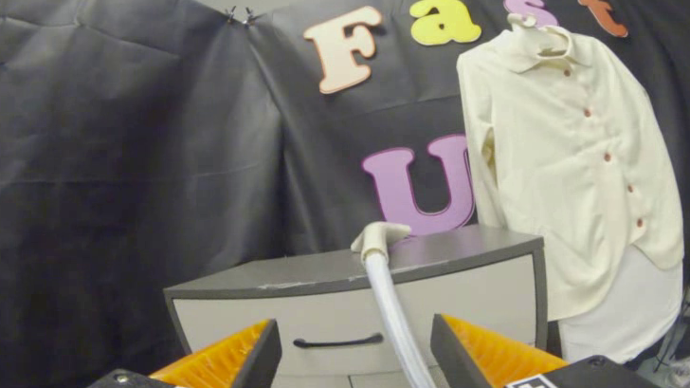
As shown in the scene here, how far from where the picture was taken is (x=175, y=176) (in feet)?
2.03

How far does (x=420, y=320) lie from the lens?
31.8cm

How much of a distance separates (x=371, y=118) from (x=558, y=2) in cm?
97.1

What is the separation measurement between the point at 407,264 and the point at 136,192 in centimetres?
54.2

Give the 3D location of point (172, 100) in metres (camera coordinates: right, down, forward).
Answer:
(-0.421, -0.259, 0.638)

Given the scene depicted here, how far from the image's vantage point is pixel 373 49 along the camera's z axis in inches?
33.73

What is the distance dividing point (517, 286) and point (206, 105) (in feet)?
2.61

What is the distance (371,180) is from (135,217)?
0.61 metres

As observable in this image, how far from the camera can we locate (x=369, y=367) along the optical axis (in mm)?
337

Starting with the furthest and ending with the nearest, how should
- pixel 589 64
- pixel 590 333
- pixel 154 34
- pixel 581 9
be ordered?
pixel 581 9
pixel 154 34
pixel 589 64
pixel 590 333

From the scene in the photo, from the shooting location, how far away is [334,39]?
885 mm

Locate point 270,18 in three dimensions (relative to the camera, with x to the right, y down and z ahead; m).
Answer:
(-0.284, -0.746, 0.960)

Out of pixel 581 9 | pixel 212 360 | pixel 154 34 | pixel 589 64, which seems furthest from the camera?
pixel 581 9

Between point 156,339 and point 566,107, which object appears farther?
point 156,339

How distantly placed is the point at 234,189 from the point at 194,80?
36.1 cm

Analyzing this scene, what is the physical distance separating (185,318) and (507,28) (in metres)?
1.21

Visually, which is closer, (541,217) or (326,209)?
(541,217)

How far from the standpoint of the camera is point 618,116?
1.353ft

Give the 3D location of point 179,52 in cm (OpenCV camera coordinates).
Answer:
(-44.7, -43.0, 66.4)

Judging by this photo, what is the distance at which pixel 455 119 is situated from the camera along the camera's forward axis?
0.80m

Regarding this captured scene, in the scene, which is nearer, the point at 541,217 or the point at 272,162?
the point at 541,217

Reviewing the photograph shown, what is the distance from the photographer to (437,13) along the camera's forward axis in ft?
2.72

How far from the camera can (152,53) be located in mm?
581
